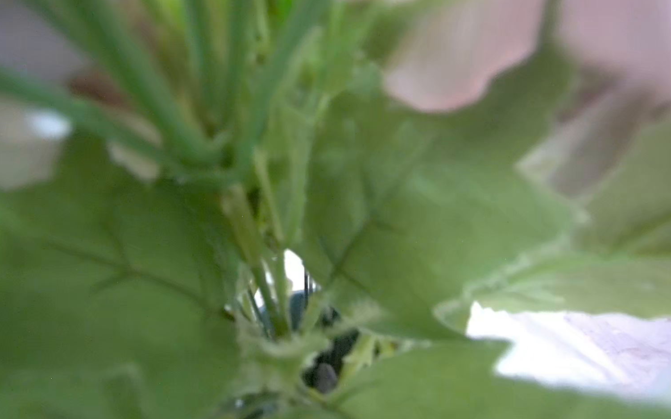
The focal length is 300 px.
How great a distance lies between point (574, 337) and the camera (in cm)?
42.5

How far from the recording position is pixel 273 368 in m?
0.079

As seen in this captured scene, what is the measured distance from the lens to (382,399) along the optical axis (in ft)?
0.228

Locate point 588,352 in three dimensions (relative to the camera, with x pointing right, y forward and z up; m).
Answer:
(0.298, 0.407, -0.161)

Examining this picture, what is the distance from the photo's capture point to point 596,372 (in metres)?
0.383

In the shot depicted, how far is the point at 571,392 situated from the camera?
56 millimetres

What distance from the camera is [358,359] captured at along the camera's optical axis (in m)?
0.086

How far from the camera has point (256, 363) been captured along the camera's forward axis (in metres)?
0.078

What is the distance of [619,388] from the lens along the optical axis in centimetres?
36.8

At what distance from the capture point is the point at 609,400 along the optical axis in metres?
0.056
